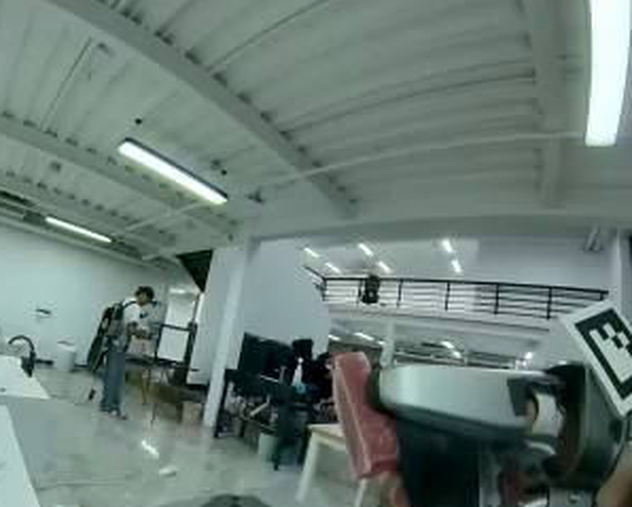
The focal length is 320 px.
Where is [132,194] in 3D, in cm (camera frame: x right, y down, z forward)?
(-246.3, -93.4, 401.9)

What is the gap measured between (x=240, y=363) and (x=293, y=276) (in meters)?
2.08

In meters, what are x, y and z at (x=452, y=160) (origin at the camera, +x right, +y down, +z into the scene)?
(1.164, -0.808, 2.806)

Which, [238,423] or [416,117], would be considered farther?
[238,423]

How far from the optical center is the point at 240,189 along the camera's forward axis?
12.295 ft

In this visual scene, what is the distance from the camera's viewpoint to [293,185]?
140.60 inches

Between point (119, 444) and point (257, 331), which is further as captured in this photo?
point (257, 331)

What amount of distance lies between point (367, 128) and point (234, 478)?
307.4cm

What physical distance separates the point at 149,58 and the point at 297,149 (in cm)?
145.0

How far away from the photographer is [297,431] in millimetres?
3010

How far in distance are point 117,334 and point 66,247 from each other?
2.53 meters

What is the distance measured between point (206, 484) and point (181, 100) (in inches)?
121.16

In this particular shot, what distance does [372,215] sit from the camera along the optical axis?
138.35 inches

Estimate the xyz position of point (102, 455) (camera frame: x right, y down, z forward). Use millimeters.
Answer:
(-1676, 1591, 1833)

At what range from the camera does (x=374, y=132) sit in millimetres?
2644

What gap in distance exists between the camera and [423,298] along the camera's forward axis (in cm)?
830.5

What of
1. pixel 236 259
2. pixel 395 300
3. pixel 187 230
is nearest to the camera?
pixel 236 259

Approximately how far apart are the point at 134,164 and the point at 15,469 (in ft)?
11.84

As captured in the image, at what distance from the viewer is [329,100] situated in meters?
2.36

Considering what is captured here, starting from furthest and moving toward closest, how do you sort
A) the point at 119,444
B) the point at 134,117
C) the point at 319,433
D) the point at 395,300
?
1. the point at 395,300
2. the point at 134,117
3. the point at 119,444
4. the point at 319,433

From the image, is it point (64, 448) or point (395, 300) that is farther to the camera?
point (395, 300)

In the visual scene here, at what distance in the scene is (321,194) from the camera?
3214 mm

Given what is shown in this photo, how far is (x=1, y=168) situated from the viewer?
10.440 ft
